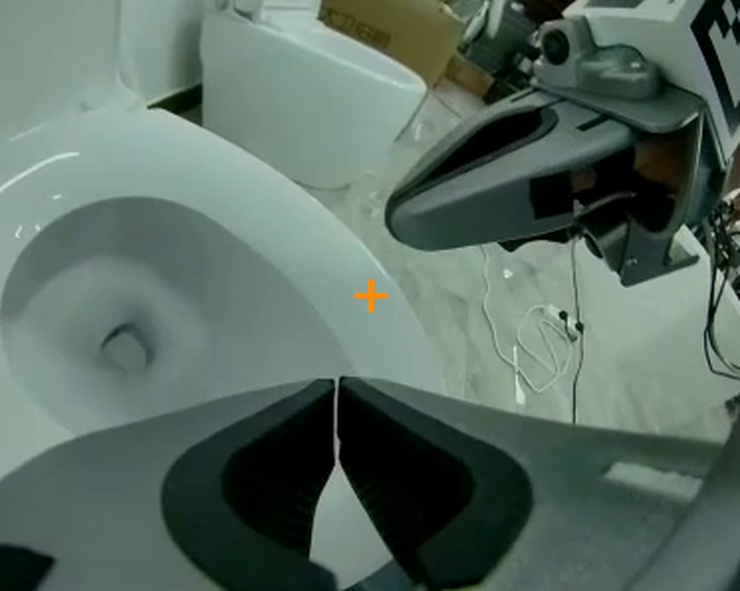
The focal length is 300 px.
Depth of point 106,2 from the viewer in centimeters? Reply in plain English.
Point 106,2 sits 14.2 cm from the camera.
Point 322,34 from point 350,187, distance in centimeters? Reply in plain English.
Measured point to point, point 322,34 and point 350,187 are 53.0 cm apart.
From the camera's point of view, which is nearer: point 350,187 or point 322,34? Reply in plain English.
Of point 350,187 and point 322,34, the camera is closer to point 322,34.
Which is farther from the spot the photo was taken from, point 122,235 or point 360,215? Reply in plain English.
Comparing point 122,235 with point 360,215, the object at greater depth is point 360,215.
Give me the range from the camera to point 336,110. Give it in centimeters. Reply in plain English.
From the lens, point 336,110 is about 66.4 cm away.
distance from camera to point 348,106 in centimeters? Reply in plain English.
Relative to the camera, point 348,106 sits at a depth of 65.3 cm.
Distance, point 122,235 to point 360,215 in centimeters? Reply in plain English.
A string stretched from point 122,235 to point 360,215 would measure 76.8 cm.
